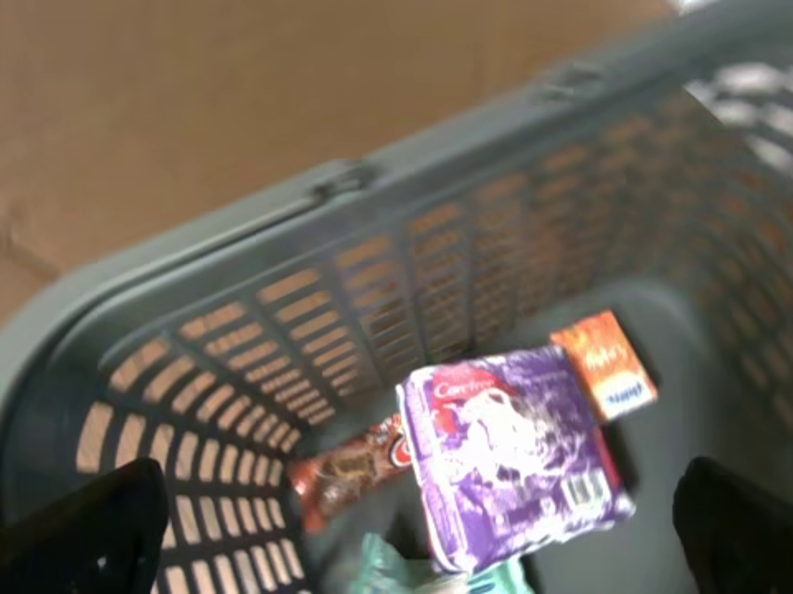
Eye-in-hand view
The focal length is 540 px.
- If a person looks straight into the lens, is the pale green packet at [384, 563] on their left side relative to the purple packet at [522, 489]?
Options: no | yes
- no
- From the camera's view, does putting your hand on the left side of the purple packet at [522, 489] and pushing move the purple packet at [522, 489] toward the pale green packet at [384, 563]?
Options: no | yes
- no
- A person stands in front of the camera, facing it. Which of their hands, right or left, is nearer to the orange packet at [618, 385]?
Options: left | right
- left
